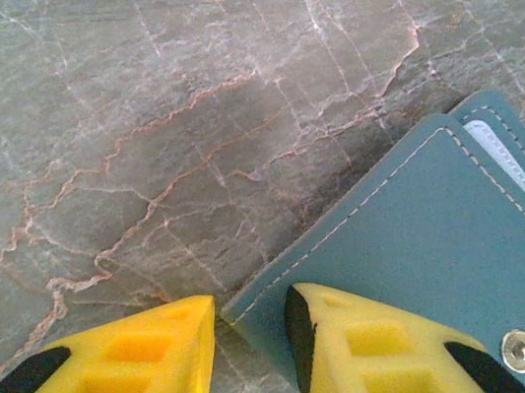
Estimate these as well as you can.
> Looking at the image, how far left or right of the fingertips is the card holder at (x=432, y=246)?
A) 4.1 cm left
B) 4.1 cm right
B
